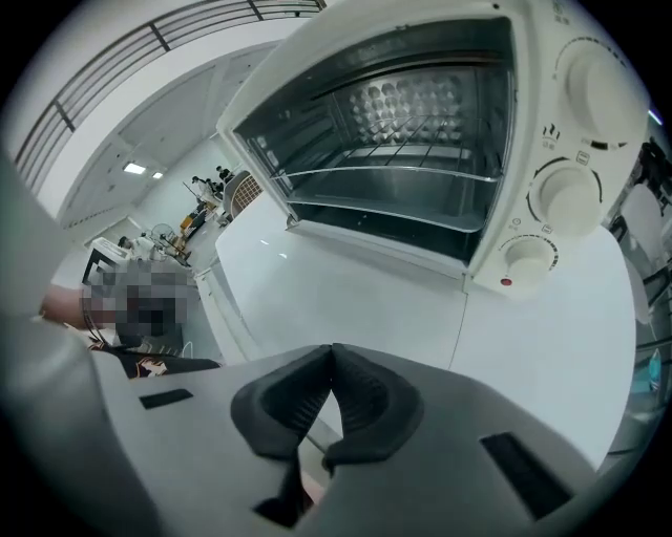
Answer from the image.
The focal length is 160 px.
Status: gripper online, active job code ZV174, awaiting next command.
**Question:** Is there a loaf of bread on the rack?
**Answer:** No, the rack is empty.

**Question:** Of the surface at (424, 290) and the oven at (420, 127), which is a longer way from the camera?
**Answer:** The oven at (420, 127), it's more distant.

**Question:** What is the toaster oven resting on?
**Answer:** A white tabletop.

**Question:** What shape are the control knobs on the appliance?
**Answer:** The knobs are round.

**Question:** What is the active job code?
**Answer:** ZV174

